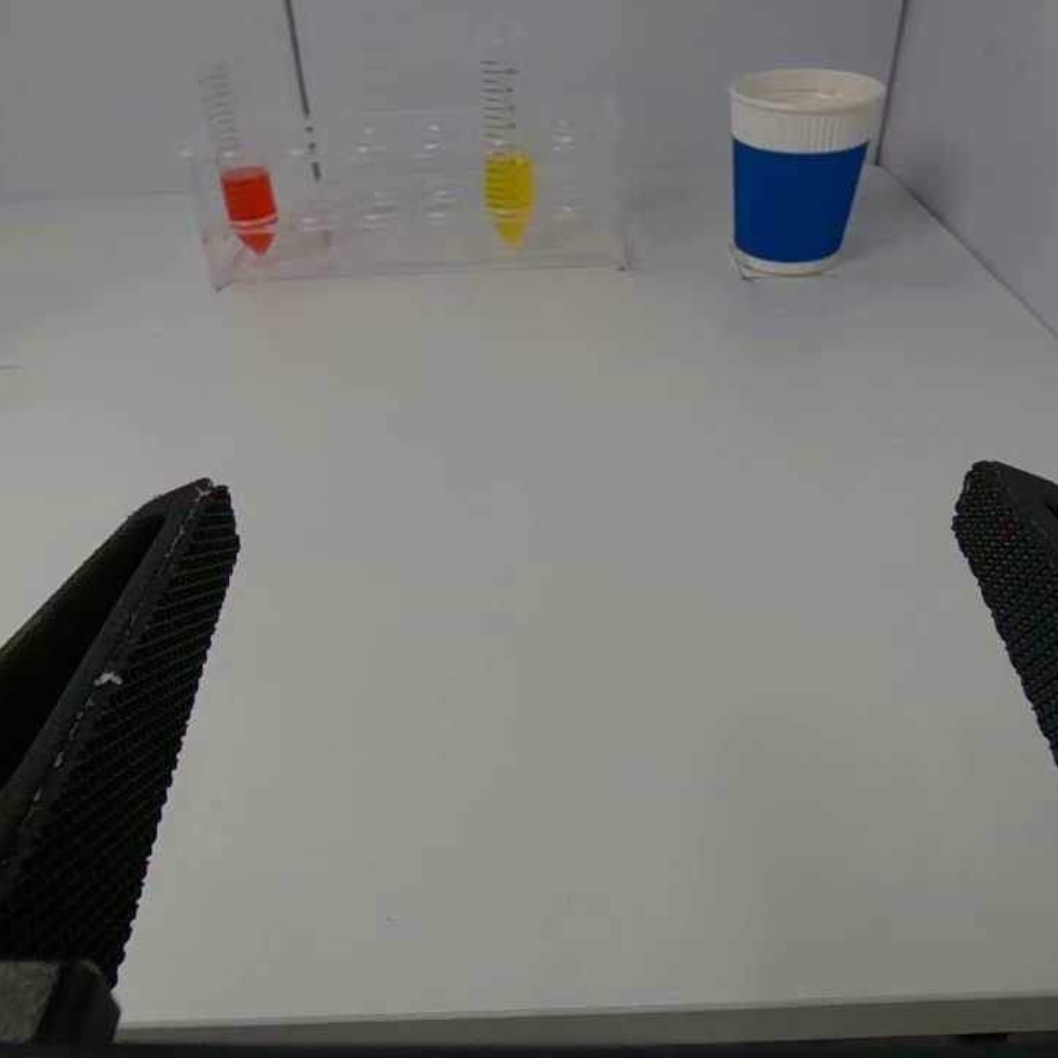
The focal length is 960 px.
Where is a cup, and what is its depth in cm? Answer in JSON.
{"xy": [805, 112], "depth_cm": 46.0}
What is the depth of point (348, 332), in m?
0.489
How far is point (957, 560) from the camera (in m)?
0.329
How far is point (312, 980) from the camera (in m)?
0.220
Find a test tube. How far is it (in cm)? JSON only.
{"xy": [238, 159], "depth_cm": 54.0}
